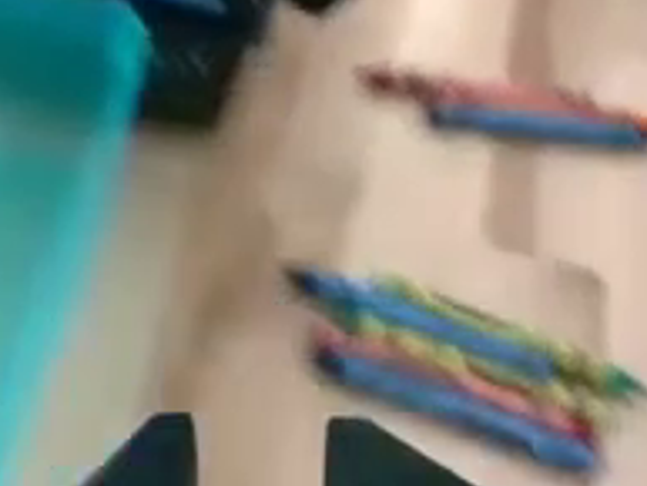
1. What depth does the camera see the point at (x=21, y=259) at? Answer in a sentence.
It's roughly 35.0 centimeters from the lens.
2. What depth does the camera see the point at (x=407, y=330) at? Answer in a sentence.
It's roughly 35.4 centimeters from the lens.
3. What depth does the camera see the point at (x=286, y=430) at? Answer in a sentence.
It's roughly 32.8 centimeters from the lens.
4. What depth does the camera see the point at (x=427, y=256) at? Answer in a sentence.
It's roughly 38.4 centimeters from the lens.
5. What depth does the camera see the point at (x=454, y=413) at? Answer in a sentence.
It's roughly 33.7 centimeters from the lens.
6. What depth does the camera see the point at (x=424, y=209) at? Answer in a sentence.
It's roughly 39.9 centimeters from the lens.
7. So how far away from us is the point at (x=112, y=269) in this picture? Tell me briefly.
Depth: 35.6 centimeters.
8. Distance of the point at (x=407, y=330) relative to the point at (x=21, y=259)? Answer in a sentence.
That's roughly 12.8 centimeters.
